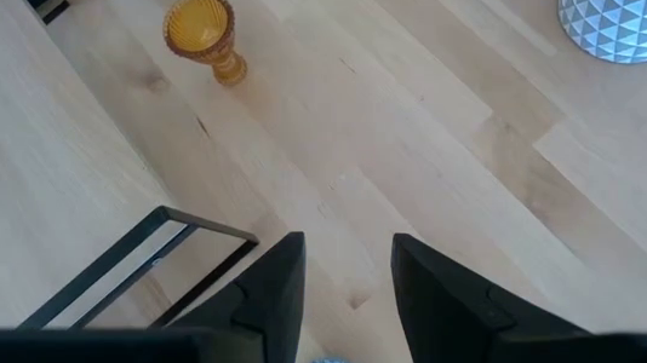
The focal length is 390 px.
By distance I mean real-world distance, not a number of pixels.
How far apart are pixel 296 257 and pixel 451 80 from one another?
37.4 cm

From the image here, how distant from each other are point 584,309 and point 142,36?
551 millimetres

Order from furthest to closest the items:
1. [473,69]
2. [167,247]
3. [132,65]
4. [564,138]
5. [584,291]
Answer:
[132,65]
[473,69]
[564,138]
[584,291]
[167,247]

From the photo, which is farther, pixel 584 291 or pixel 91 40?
pixel 91 40

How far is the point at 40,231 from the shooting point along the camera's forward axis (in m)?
0.270

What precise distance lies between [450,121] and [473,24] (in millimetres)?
113

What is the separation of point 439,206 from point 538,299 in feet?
0.394

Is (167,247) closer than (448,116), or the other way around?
(167,247)

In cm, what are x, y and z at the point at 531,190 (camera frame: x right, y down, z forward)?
(19.9, 0.9, 37.9)

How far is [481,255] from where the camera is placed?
1.219ft

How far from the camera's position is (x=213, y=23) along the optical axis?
1.207 ft

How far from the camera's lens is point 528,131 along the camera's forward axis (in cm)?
39.1

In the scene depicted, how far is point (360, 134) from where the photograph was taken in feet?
1.349

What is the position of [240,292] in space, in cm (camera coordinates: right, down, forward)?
(-1.5, 2.0, 7.0)

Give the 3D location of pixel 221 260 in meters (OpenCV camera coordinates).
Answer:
(-0.105, 0.081, 0.400)

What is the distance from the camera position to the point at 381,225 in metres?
0.389

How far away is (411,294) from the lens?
0.296 ft

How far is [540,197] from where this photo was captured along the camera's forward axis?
376 mm

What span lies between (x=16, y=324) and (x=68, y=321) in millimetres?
37

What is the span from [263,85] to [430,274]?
390 millimetres

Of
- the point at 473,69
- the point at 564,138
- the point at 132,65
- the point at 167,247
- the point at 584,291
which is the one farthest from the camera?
the point at 132,65

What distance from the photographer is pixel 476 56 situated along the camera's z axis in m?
0.415
